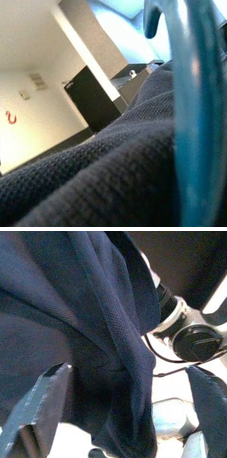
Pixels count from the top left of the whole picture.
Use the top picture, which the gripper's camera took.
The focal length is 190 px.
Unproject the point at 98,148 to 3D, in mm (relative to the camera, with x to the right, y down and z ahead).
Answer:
(-6, 14, 76)

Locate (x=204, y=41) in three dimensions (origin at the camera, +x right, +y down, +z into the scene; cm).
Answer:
(2.9, -2.3, 5.8)

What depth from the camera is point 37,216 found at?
5.8 cm

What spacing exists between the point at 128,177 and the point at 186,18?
0.183ft

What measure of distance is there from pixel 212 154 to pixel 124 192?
0.032 m

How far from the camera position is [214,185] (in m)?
0.062

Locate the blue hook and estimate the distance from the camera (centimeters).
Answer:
(198,118), 6.2 centimeters

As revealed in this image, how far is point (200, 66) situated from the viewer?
6.0cm

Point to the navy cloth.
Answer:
[113, 179]

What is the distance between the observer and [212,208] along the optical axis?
0.063m

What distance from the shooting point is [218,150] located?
61mm

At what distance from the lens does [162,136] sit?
0.227 feet

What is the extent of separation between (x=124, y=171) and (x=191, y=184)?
0.92 inches

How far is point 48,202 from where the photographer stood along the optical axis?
0.065 meters

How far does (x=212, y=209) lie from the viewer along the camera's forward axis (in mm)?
63

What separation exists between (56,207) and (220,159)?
5.6 centimetres
